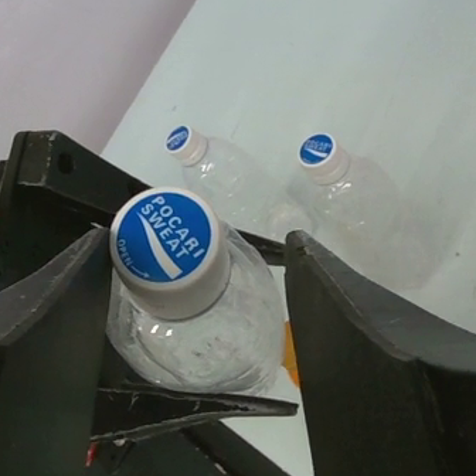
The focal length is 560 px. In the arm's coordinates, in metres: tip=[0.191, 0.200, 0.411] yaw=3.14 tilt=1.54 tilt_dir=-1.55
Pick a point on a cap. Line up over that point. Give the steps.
Cap: at (170, 233)
Going straight down, the gripper lands at: (197, 242)
Error right in the picture ≈ -0.001 m
Error up in the picture ≈ -0.002 m
Picture right, in the arm's axes = (cos(yaw), sin(yaw)) = (cos(3.14), sin(3.14)) = (-1.000, 0.002)
Picture up, in the arm's axes = (-sin(yaw), cos(yaw)) = (-0.002, -1.000)
Move = error right × picture right + error up × picture up = -0.001 × (-1.000, 0.002) + (-0.002) × (-0.002, -1.000) = (0.001, 0.002) m
Goal = tip + move = (0.191, 0.200) + (0.001, 0.002) = (0.192, 0.202) m
Distance to move = √(0.001² + 0.002²) = 0.002 m
Already lined up (within 0.02 m)? 0.002 < 0.02, so yes
